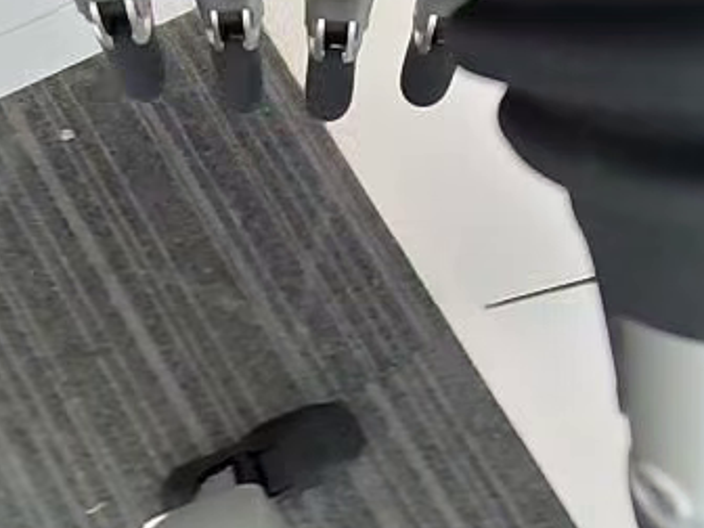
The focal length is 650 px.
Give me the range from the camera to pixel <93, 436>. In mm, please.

about 591 millimeters

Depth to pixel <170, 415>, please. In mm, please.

about 601 millimeters

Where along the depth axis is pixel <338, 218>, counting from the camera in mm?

about 639 millimeters

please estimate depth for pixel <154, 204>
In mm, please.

about 626 millimeters

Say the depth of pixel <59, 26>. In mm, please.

about 570 millimeters

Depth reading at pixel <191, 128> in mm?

about 639 millimeters

